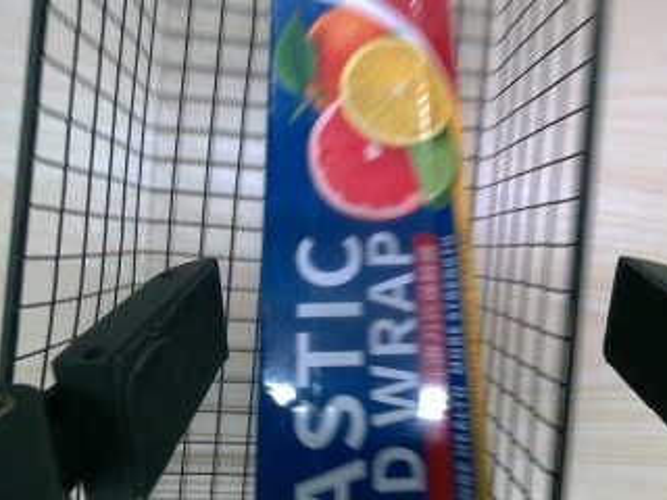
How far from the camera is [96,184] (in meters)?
0.190

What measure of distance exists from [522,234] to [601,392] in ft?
0.276

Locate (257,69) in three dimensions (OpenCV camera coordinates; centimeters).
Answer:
(-3.2, -7.6, 19.3)

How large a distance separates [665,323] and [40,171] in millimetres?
215

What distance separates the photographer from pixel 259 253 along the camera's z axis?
194 millimetres

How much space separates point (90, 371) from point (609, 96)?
228 mm

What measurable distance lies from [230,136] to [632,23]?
192 millimetres

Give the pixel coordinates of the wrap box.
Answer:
(363,313)

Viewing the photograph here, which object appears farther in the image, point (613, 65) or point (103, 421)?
point (613, 65)

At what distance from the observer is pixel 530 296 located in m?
0.199

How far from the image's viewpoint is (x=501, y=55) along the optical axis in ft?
0.646

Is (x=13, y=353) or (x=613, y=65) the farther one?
(x=613, y=65)

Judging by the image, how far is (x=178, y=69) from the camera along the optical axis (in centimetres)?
19.2

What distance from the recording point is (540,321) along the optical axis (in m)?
0.199

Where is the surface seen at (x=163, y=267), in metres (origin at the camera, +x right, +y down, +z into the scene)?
(-0.070, 0.007, 0.193)

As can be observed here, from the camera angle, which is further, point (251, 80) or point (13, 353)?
point (251, 80)

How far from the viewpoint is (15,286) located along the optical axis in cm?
11.9

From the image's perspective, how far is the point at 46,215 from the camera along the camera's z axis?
0.192 m
